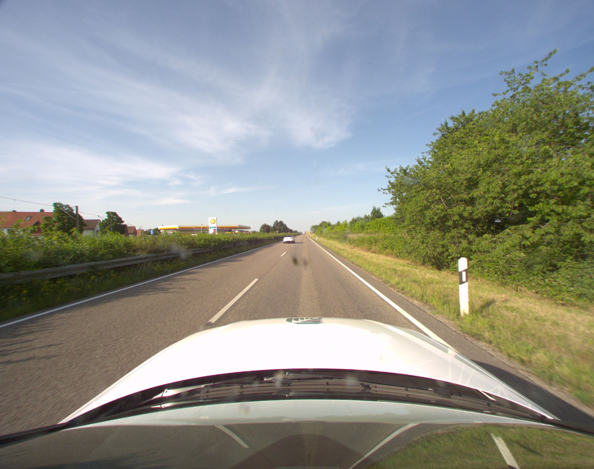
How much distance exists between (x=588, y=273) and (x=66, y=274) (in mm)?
13788

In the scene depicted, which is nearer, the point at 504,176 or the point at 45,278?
the point at 45,278

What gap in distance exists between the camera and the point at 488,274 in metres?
8.53

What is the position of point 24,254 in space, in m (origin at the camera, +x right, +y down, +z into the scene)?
(-6.47, 0.49, 5.21)

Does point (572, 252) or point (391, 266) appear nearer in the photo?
point (572, 252)

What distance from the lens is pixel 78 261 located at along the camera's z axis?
6304mm

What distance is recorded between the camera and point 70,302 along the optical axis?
5.38 m

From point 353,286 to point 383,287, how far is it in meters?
0.83

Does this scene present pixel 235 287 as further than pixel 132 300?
Yes

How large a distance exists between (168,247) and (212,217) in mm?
53216

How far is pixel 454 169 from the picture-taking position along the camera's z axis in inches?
379

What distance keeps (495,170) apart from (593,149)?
7.00 feet

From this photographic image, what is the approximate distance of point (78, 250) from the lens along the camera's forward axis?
6609mm

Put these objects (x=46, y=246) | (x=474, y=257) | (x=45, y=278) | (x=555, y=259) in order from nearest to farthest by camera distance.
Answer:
(x=45, y=278)
(x=46, y=246)
(x=555, y=259)
(x=474, y=257)

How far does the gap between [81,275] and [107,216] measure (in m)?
80.2

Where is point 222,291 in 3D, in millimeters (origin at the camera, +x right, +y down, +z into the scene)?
(-2143, 1560, 6041)

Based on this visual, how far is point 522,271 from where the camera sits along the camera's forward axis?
24.8ft

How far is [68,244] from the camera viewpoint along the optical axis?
26.4 ft

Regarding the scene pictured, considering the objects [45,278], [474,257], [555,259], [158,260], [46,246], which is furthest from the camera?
[158,260]

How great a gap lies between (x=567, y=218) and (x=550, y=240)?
1.57 meters

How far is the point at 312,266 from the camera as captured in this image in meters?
10.6

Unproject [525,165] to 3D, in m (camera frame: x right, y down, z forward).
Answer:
(7.94, -2.35, 7.85)

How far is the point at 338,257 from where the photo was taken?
14626 mm
